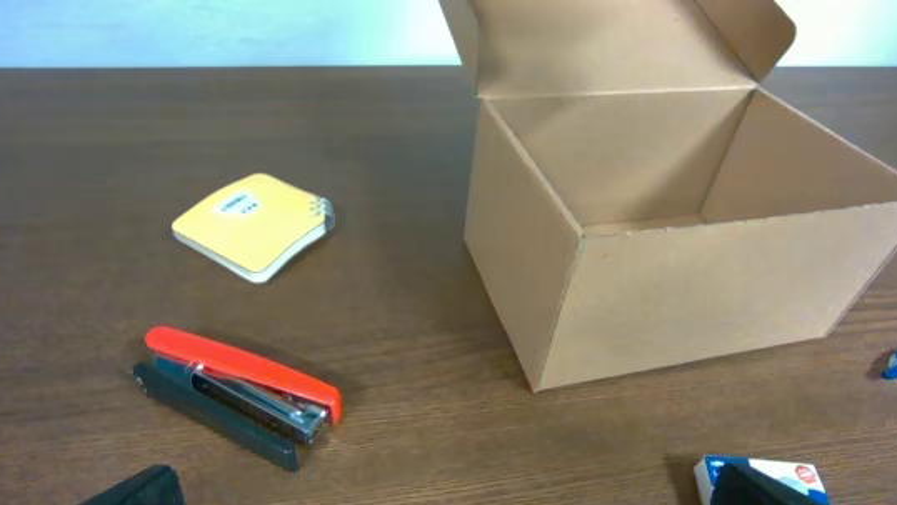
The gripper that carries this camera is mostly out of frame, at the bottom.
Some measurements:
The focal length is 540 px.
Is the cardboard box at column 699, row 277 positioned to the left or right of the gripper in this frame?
right
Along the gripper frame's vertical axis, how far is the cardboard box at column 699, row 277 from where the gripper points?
down 3 centimeters
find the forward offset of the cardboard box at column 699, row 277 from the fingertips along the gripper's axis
about 16 centimeters
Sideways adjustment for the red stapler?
left 9 centimeters
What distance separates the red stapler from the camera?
about 25 centimeters
